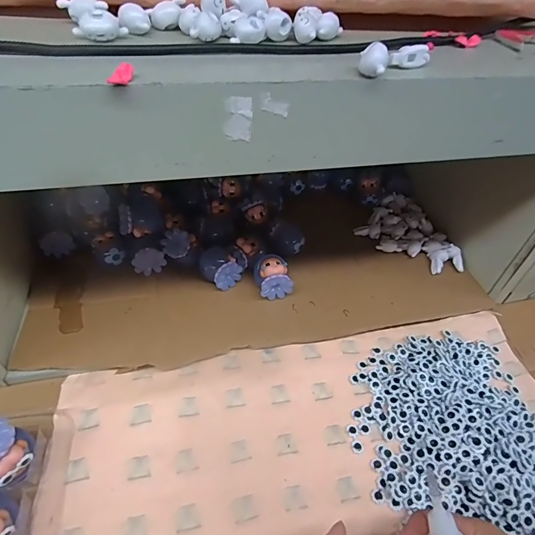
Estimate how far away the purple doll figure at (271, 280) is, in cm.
44.4
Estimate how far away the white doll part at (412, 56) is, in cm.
24.6
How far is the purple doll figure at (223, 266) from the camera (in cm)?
44.8
